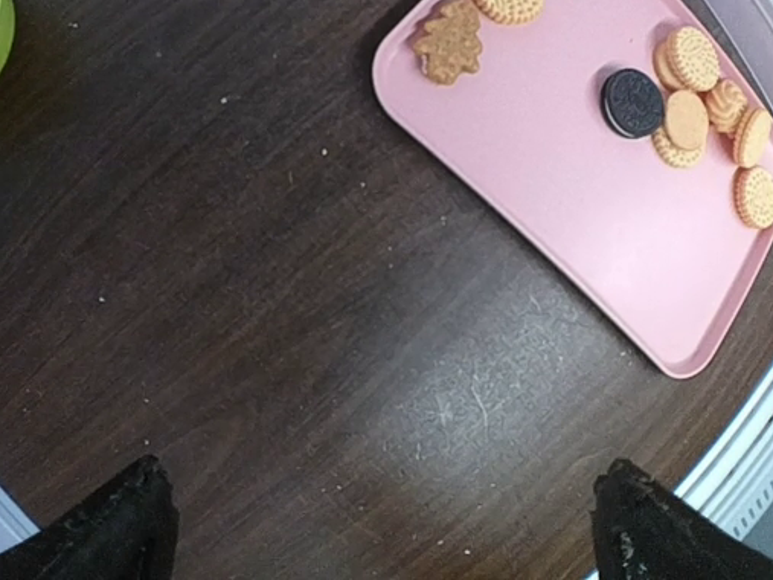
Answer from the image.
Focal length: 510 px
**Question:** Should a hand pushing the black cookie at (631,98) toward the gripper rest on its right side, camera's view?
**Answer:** yes

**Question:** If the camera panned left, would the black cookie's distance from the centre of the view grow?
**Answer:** yes

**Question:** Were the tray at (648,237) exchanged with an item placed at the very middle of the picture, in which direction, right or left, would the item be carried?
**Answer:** right

